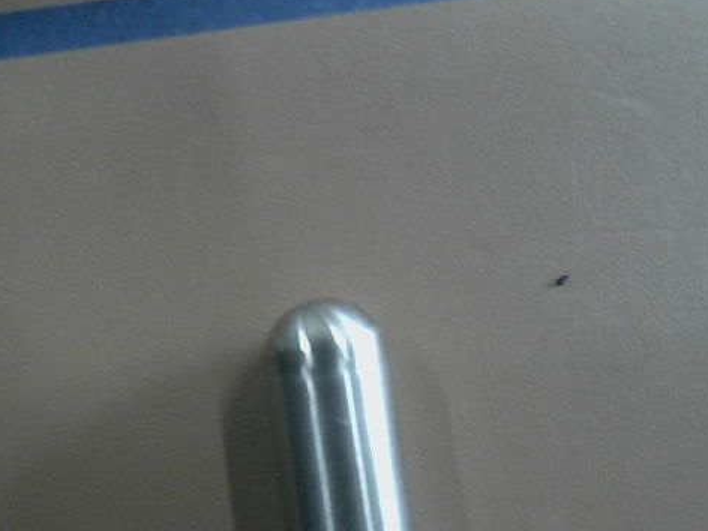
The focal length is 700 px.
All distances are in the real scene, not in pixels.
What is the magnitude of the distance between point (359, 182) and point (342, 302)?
29mm

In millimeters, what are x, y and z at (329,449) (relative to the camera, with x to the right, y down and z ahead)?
(-5, 35, 130)

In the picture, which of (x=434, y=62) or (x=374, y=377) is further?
(x=434, y=62)

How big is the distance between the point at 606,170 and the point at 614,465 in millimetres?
63

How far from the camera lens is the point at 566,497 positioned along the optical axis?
147mm

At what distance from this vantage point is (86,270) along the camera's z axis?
0.15 meters

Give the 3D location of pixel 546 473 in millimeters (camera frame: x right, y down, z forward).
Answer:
(41, 44, 147)

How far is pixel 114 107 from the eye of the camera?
0.15m

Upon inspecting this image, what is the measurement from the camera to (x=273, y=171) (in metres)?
0.15

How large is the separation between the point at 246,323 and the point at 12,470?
59 mm

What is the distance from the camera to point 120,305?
14.7cm

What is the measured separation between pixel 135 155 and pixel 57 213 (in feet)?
0.07

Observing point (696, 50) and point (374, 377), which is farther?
point (696, 50)

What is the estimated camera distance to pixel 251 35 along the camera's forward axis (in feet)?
0.49

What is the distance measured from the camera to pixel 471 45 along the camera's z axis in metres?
0.15

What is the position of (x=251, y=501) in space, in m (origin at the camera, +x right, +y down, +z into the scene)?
(-0.022, 0.050, 0.146)

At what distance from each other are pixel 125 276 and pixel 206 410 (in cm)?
3.3

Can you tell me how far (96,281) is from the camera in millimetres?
147

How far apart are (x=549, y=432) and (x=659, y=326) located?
0.106 feet

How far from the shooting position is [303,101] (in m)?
0.15
